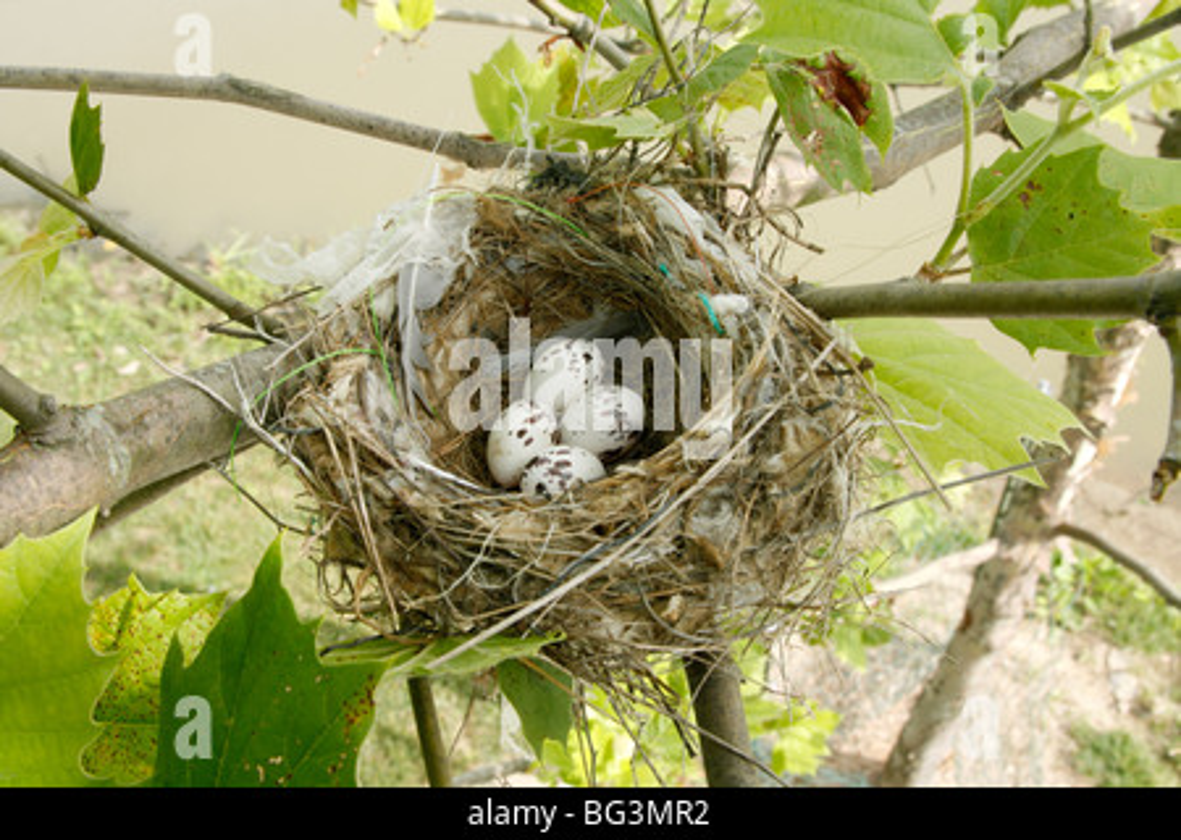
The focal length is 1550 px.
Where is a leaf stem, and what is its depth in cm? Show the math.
Pixel: (964, 177)
Endpoints: (943, 271), (969, 80)
Apparent size = √((969 - 943)² + (271 - 80)²) = 193 px
True size ≈ 4.0 cm
Distance = focal length · true size / apparent size = 1550 · 4.0 / 193 = 32.1 cm
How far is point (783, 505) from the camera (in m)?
0.366
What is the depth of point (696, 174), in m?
0.389
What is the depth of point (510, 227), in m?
0.442
